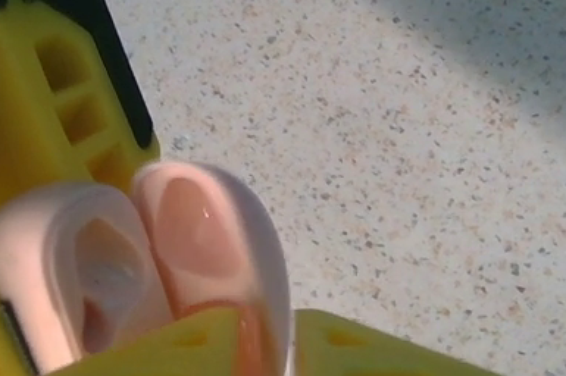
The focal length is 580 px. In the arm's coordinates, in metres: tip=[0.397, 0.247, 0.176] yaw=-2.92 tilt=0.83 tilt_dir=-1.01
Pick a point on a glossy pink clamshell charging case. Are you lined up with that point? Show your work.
Glossy pink clamshell charging case: at (210, 228)
Spot straight below the gripper: (264, 336)
Offset right in the image ≈ -0.007 m
Offset up in the image ≈ 0.017 m
Image right, in the arm's axes = (cos(yaw), sin(yaw)) = (cos(-2.92), sin(-2.92)) = (-0.976, -0.220)
Image up, in the arm's axes = (-sin(yaw), cos(yaw)) = (0.220, -0.976)
Move = offset right · image right + offset up · image up = -0.007 · (-0.976, -0.220) + 0.017 · (0.220, -0.976) = (0.011, -0.015) m
Target = tip + move = (0.397, 0.247) + (0.011, -0.015) = (0.408, 0.232) m
Length of the move = √(0.011² + (-0.015)²) = 0.019 m
Lined up (within 0.02 m)? 0.019 < 0.02, so yes
